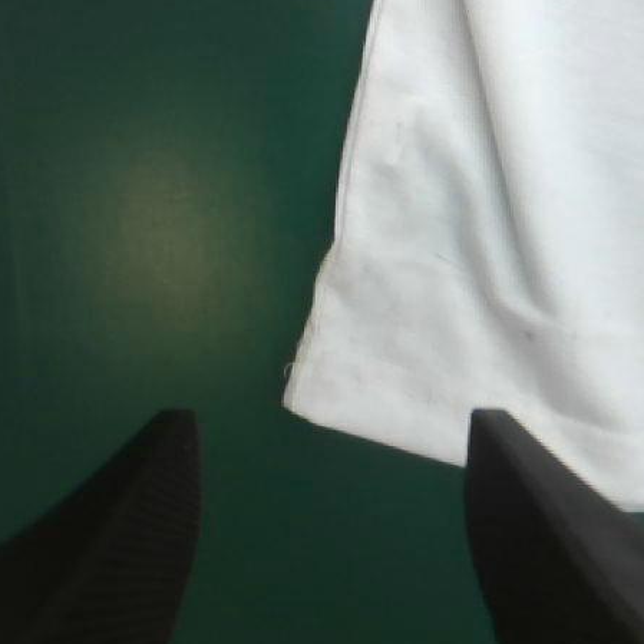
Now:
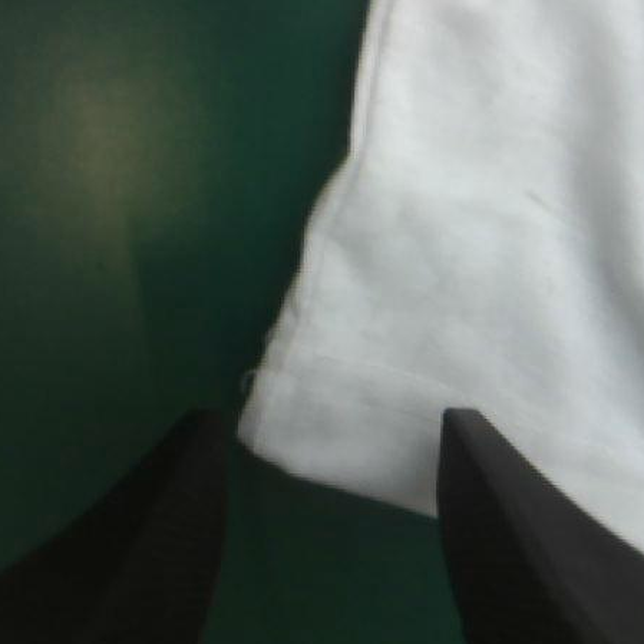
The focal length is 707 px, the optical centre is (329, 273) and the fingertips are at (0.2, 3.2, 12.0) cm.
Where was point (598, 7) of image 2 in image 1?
[453, 160]
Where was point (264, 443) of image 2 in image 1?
[298, 405]
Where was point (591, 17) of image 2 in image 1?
[451, 164]
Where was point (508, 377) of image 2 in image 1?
[436, 360]
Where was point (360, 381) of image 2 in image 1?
[351, 366]
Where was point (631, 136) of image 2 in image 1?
[482, 221]
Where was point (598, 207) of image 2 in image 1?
[472, 259]
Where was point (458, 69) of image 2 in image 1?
[386, 193]
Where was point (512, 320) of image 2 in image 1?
[434, 326]
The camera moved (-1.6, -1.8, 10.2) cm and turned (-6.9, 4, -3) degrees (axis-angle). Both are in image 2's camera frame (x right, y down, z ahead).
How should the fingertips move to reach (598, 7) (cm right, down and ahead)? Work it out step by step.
In image 1: (453, 160)
Lens distortion: small
Without the rotation = (453, 160) rotated by (6.9, -4, 3) degrees = (413, 78)
Disparity in x = 413 - 598 = -185 px
Pixels from centre = 413 - 329 = 84 px
Depth = (focal length * move right - pixels from centre * move ahead) / disparity = (707 * (-1.6) - 84 * 10.2) / (-185) = (-1131.2 - 856.8) / (-185) = -1988 / (-185) = 10.7 cm
Right of the camera = (x - centre x) * depth / focal length = (598 - 329) * 10.7 / 707 = 4.1 cm
Down from the camera = (y - centre y) * depth / focal length = (7 - 273) * 10.7 / 707 = -4.0 cm
From the fingertips = (right, down, depth) - fingertips = (4.1, -4.0, 10.7) - (0.2, 3.2, 12.0) = (3.9, -7.2, -1.3) cm
Between the fingers? no
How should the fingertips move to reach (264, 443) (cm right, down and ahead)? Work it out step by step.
In image 1: (298, 405)
Lens distortion: small
Without the rotation = (298, 405) rotated by (6.9, -4, 3) degrees = (245, 316)
Disparity in y = 316 - 443 = -127 px
Pixels from centre = 316 - 273 = 43 px
Depth = (focal length * move down - pixels from centre * move ahead) / disparity = (707 * (-1.8) - 43 * 10.2) / (-127) = (-1272.6 - 438.6) / (-127) = -1711.2 / (-127) = 13.5 cm
Right of the camera = (x - centre x) * depth / focal length = (264 - 329) * 13.5 / 707 = -1.2 cm
Down from the camera = (y - centre y) * depth / focal length = (443 - 273) * 13.5 / 707 = 3.2 cm
From the fingertips = (right, down, depth) - fingertips = (-1.2, 3.2, 13.5) - (0.2, 3.2, 12.0) = (-1.4, 0.0, 1.5) cm
Between the fingers? maybe
